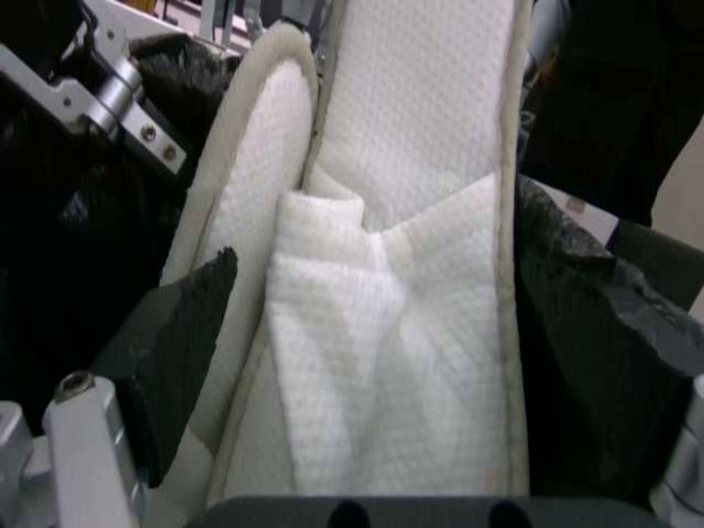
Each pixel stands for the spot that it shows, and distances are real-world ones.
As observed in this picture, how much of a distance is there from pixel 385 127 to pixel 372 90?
0.013 metres

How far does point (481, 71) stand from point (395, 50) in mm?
34

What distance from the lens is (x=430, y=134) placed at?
0.448 feet

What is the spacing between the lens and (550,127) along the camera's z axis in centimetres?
81.7

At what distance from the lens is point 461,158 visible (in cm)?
13.4

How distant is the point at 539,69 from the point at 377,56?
972 millimetres

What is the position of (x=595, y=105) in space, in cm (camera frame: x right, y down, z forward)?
(51.5, -24.8, 75.7)

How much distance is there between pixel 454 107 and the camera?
0.136m

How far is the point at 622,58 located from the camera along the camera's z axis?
722 mm

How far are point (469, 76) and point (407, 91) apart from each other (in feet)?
0.078

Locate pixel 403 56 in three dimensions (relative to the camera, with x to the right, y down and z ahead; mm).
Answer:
(20, -61, 141)

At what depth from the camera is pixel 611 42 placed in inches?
28.97

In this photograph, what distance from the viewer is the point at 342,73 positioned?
0.148 metres

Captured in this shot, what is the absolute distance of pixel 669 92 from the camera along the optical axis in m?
0.679

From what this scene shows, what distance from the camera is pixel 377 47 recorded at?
0.144 metres

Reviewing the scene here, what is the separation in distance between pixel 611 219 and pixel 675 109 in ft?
0.593

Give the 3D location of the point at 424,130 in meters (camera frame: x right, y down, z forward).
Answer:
(0.027, -0.038, 0.137)
